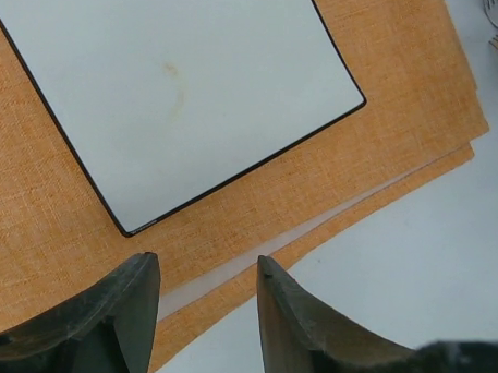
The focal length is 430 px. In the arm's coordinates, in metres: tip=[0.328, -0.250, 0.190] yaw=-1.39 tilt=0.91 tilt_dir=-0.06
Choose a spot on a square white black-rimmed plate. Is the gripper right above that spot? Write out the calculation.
Square white black-rimmed plate: at (182, 65)
Where the gripper would land: (148, 233)
Gap right in the image ≈ 0.023 m
Gap up in the image ≈ 0.122 m
Image right, in the arm's axes = (cos(yaw), sin(yaw)) = (cos(-1.39), sin(-1.39)) = (0.180, -0.984)
Image up, in the arm's axes = (-sin(yaw), cos(yaw)) = (0.984, 0.180)
Move = gap right × image right + gap up × image up = 0.023 × (0.180, -0.984) + 0.122 × (0.984, 0.180) = (0.124, -0.001) m
Target = tip + move = (0.328, -0.250) + (0.124, -0.001) = (0.452, -0.251) m
Distance to move = √(0.124² + (-0.001)²) = 0.124 m
Lined up (within 0.02 m)? 0.124 ≥ 0.02, so no
